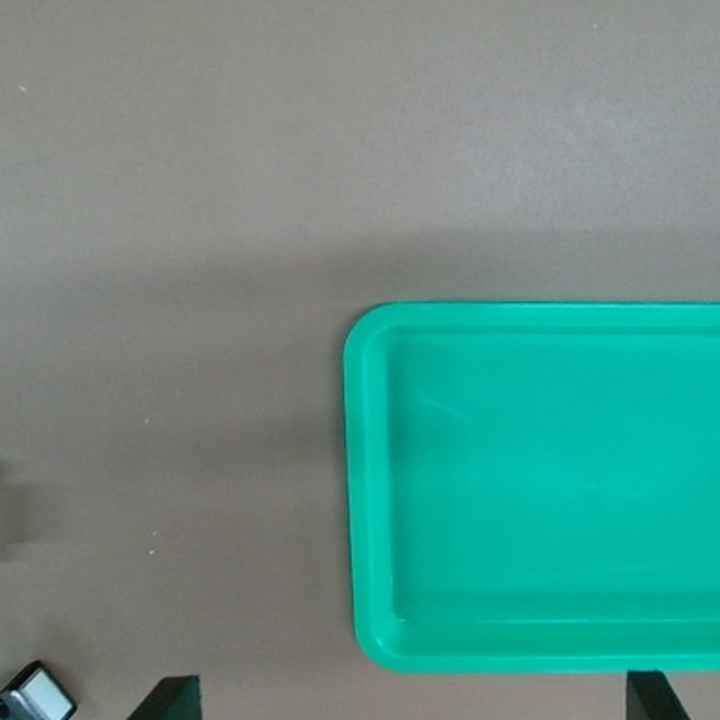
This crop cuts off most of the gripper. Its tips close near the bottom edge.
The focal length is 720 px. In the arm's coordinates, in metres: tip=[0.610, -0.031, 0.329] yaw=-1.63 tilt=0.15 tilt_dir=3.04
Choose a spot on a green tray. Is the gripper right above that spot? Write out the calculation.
Green tray: at (596, 486)
Going straight down, the gripper lands at: (443, 381)
Gap right in the picture ≈ 0.106 m
Gap up in the picture ≈ -0.077 m
Picture right, in the arm's axes = (cos(yaw), sin(yaw)) = (cos(-1.63), sin(-1.63)) = (-0.059, -0.998)
Picture up, in the arm's axes = (-sin(yaw), cos(yaw)) = (0.998, -0.059)
Move = gap right × picture right + gap up × picture up = 0.106 × (-0.059, -0.998) + (-0.077) × (0.998, -0.059) = (-0.083, -0.101) m
New position = tip + move = (0.610, -0.031) + (-0.083, -0.101) = (0.527, -0.132) m
Distance to move = √((-0.083)² + (-0.101)²) = 0.131 m
Lined up (within 0.02 m)? 0.131 ≥ 0.02, so no
